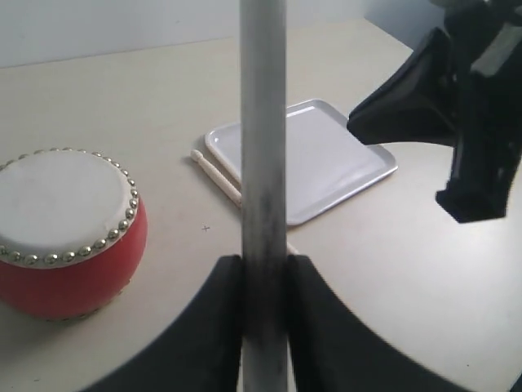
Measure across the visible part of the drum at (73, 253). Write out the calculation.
Actual size ≈ 14.2 cm
Edge pixels: (73, 150), (73, 317)
Size in the image = 317 - 150 = 167 px
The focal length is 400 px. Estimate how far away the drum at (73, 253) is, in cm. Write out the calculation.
Distance from the camera = focal length × actual size / size in the image = 400 × 14.2 / 167 = 34.0 cm
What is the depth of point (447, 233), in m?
0.544
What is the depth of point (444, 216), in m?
0.567
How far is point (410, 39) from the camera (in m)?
1.264
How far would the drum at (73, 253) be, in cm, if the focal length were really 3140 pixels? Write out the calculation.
Distance from the camera = focal length × actual size / size in the image = 3140 × 14.2 / 167 = 267.0 cm
